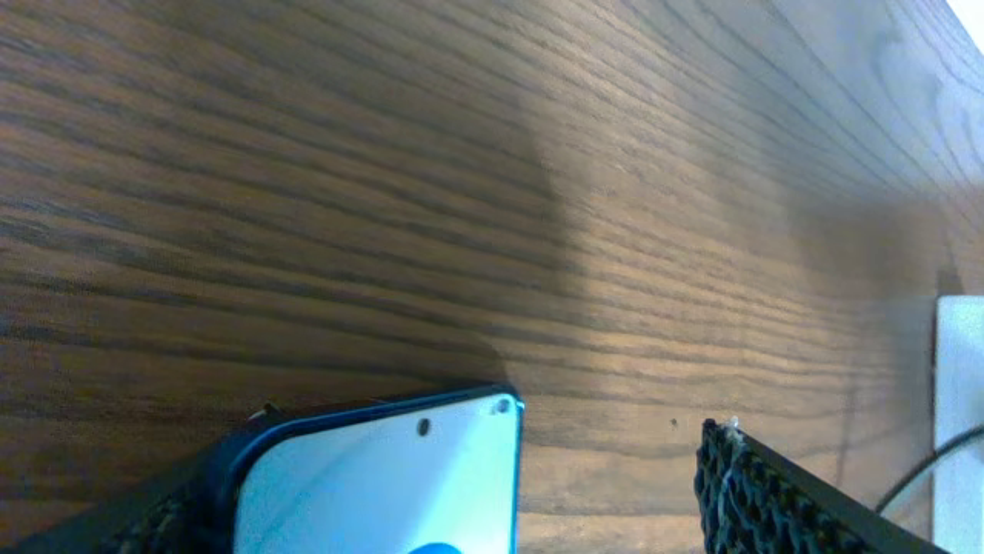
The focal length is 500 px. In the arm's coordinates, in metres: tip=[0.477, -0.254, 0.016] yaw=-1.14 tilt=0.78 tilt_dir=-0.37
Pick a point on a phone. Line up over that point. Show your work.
Phone: pixel (385, 477)
Spot straight below the gripper: (453, 438)
Offset right in the picture: about -0.015 m
Offset up in the picture: about -0.005 m
Picture right, in the arm's axes = (cos(yaw), sin(yaw)) = (cos(-1.14), sin(-1.14)) = (0.418, -0.909)
Picture up, in the arm's axes = (-sin(yaw), cos(yaw)) = (0.909, 0.418)
Move = offset right * picture right + offset up * picture up = -0.015 * (0.418, -0.909) + (-0.005) * (0.909, 0.418) = (-0.011, 0.012) m
Target = tip + move = (0.477, -0.254) + (-0.011, 0.012) = (0.466, -0.242) m
Distance to move = sqrt((-0.011)^2 + 0.012^2) = 0.016 m
Lined up before moving (within 0.02 m)? 0.016 < 0.02, so yes
